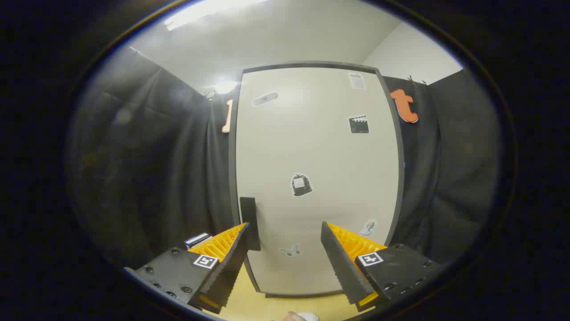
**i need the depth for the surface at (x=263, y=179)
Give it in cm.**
Approximately 27.8 cm

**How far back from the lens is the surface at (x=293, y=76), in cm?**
Approximately 27.3 cm

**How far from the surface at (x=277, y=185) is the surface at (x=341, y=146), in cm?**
Approximately 14.9 cm

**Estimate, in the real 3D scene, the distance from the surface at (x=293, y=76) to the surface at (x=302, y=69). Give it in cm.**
Approximately 3.7 cm

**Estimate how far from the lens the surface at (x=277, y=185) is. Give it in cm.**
Approximately 27.5 cm

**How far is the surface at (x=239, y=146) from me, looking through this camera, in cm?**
Approximately 28.4 cm

